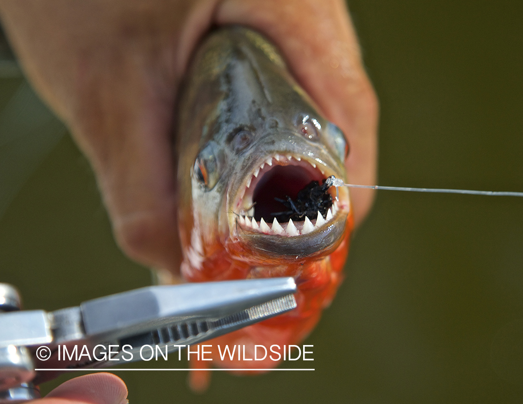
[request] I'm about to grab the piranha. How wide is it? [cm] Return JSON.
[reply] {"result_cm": 4.7}
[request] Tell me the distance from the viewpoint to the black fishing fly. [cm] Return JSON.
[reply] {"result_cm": 18.4}
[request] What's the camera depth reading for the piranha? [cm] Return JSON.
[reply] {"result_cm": 19.4}
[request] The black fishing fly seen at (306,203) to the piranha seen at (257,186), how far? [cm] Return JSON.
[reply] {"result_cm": 1.7}
